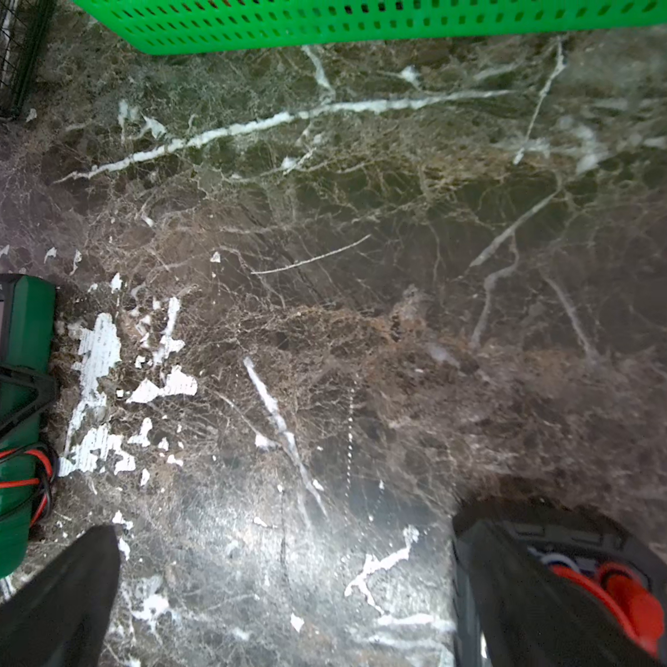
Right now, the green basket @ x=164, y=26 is 237 millimeters from the gripper tips.
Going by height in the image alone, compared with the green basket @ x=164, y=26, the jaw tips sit lower.
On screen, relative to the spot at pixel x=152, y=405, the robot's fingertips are lower.
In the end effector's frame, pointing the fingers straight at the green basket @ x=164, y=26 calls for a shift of 69 millimeters left and 136 millimeters up.
